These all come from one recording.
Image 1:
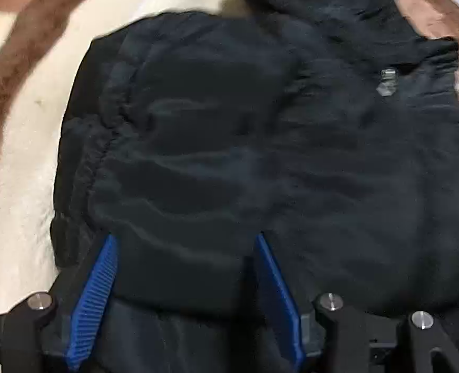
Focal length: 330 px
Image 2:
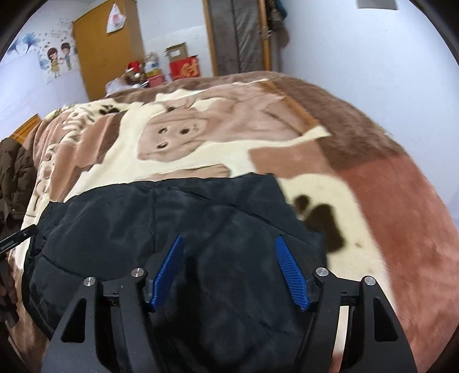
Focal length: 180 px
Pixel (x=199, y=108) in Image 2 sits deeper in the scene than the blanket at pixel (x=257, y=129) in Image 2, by 10.8 cm.
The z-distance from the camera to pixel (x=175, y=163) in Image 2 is 39.8 cm.
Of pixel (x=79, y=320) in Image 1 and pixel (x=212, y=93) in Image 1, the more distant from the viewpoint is pixel (x=212, y=93) in Image 1.
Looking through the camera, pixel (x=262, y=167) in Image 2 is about 33.2 cm away.
